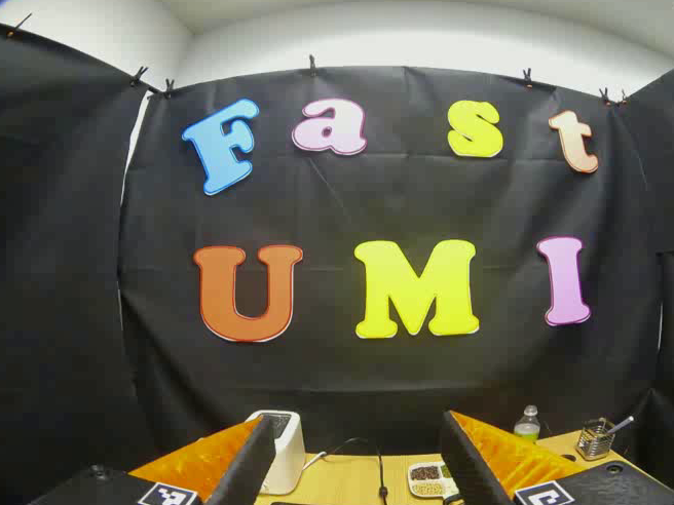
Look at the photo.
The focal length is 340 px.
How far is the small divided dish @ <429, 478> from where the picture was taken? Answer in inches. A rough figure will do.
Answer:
About 21 in
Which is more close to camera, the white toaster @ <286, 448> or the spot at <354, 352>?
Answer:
The white toaster @ <286, 448>
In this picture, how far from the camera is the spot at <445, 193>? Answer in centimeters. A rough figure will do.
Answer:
About 86 cm
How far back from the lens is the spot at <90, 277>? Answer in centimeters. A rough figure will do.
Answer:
About 74 cm
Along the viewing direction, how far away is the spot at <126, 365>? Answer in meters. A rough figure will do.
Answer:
About 0.80 m
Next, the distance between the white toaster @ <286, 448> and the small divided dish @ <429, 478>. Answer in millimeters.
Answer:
About 321 mm
